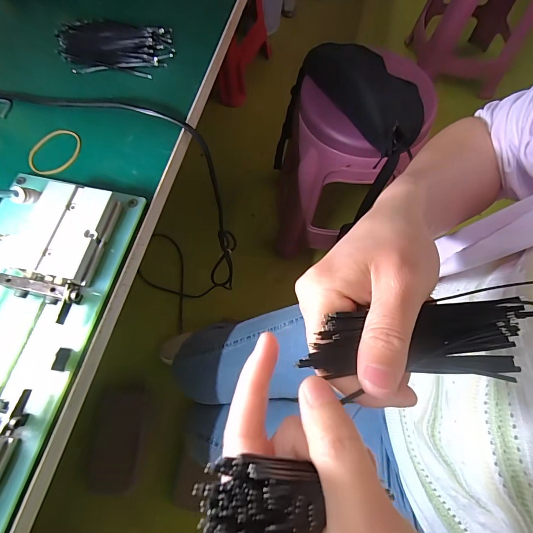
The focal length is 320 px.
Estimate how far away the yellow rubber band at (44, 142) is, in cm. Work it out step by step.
Edge pixels: (28, 153), (80, 153)
Physical size ≈ 4.8 cm
Apparent size = 80 − 28 = 52 px
Distance = focal length × physical size ÷ apparent size = 320 × 4.8 ÷ 52 = 29.5 cm
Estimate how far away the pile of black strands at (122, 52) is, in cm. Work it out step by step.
Edge pixels: (58, 44), (176, 52)
Physical size ≈ 12.7 cm
Apparent size = √((176 − 58)² + (52 − 44)²) = 118 px
Distance = focal length × physical size ÷ apparent size = 320 × 12.7 ÷ 118 = 34.4 cm
